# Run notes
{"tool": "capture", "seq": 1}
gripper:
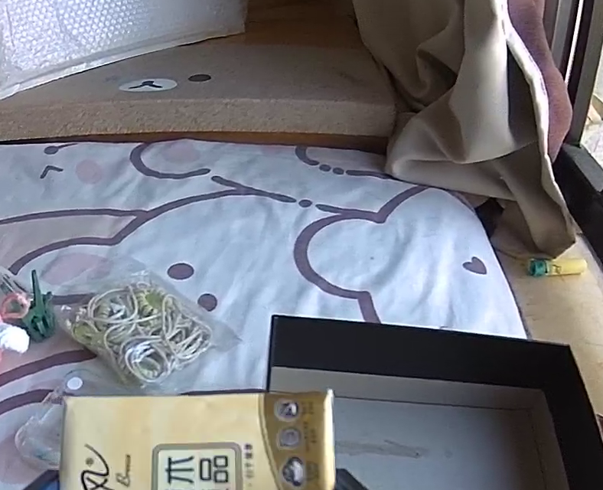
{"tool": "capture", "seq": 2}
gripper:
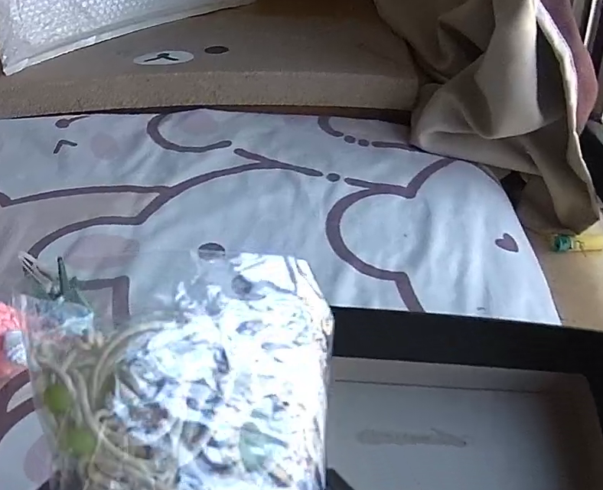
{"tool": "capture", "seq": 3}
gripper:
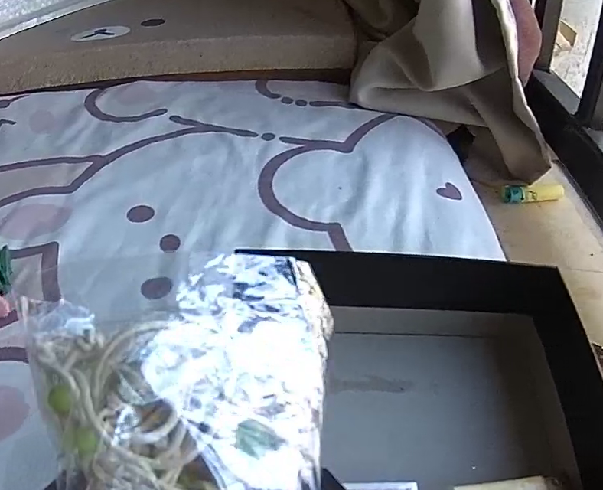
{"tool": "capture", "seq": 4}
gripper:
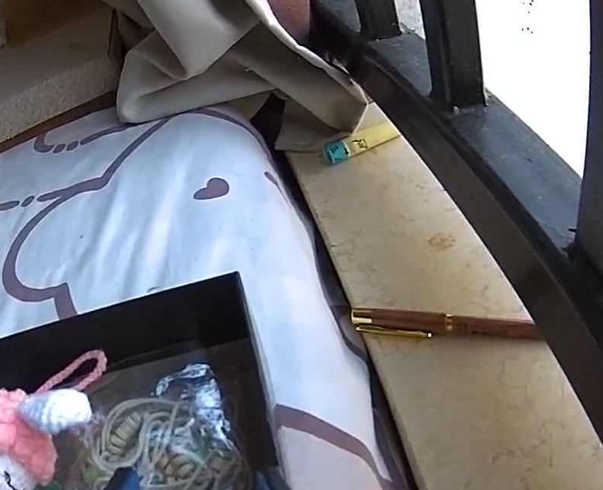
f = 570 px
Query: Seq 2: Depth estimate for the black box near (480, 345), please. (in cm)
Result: The camera is separated from the black box near (480, 345) by 33.1 cm.
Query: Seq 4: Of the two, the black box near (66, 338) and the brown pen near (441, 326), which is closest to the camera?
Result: Of the black box near (66, 338) and the brown pen near (441, 326), the shallower in depth is the black box.
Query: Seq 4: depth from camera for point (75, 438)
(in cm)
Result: Measured from the camera, point (75, 438) is 23.7 cm away.
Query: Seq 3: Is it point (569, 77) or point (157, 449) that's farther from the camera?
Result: Between point (569, 77) and point (157, 449), the greater distance from the camera belongs to point (569, 77).
